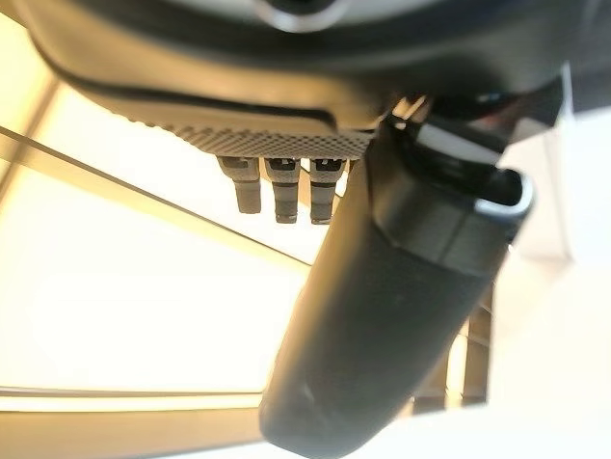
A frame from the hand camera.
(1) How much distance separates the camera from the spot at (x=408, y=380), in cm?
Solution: 6.2 centimeters
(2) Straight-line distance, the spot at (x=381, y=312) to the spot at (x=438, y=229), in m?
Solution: 0.020 meters
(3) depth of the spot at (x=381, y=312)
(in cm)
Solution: 5.7 centimeters
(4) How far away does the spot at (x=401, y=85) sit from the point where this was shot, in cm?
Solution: 4.8 centimeters
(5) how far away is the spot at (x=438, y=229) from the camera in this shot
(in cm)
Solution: 5.0 centimeters
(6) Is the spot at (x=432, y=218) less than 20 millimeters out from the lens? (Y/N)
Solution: N
